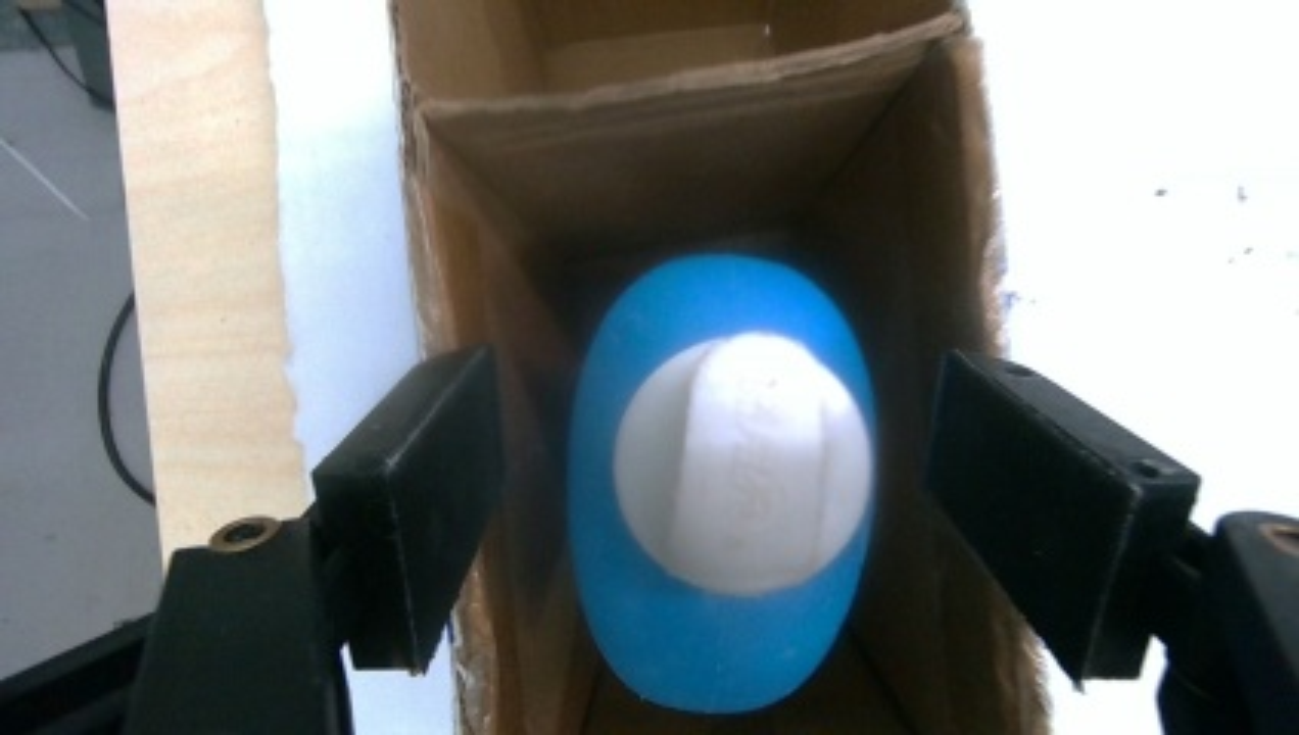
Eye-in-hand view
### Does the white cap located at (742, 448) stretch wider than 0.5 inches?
yes

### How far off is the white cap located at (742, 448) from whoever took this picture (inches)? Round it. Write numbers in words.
three inches

